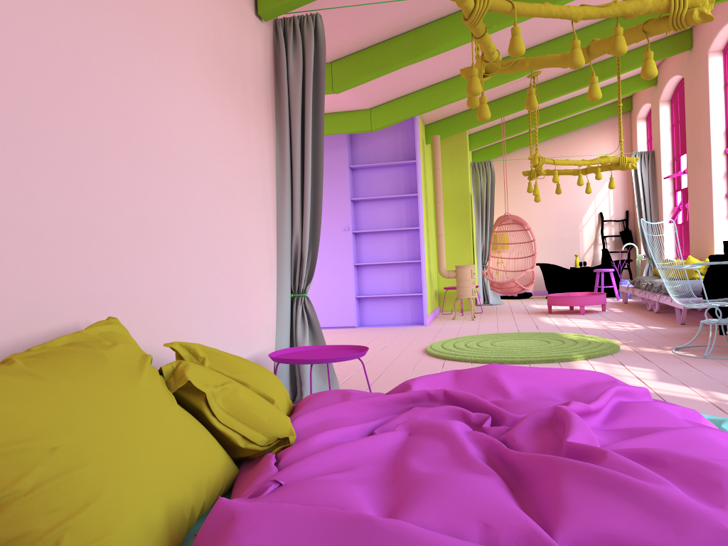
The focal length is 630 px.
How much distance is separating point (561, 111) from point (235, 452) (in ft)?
35.5

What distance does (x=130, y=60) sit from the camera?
2.71 metres

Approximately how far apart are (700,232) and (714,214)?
1.95 ft

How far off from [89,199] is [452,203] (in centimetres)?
901

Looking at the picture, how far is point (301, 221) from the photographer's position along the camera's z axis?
451 centimetres

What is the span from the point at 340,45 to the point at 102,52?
368 centimetres

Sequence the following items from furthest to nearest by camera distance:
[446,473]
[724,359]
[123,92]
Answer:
[724,359]
[123,92]
[446,473]

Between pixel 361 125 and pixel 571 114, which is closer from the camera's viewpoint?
pixel 361 125

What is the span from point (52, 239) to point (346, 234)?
6.99m

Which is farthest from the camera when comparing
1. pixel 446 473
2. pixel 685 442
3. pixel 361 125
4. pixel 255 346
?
pixel 361 125

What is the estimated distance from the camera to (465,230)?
431 inches

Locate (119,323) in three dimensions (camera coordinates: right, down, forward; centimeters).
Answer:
(-86, 15, 222)

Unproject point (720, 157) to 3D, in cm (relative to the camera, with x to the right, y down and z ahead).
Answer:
(489, -168, 865)

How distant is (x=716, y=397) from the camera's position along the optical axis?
401cm

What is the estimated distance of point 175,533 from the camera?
5.32ft

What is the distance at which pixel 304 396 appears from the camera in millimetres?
4288

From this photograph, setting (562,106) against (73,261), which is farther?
(562,106)

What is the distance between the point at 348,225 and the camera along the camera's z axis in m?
9.09

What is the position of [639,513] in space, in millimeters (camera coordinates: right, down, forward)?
(620, 525, 1419)

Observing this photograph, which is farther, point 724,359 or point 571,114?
point 571,114

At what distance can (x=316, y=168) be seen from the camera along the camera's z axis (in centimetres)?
457

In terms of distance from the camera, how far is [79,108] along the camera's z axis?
7.73ft

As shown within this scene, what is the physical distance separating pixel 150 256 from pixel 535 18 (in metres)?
5.57
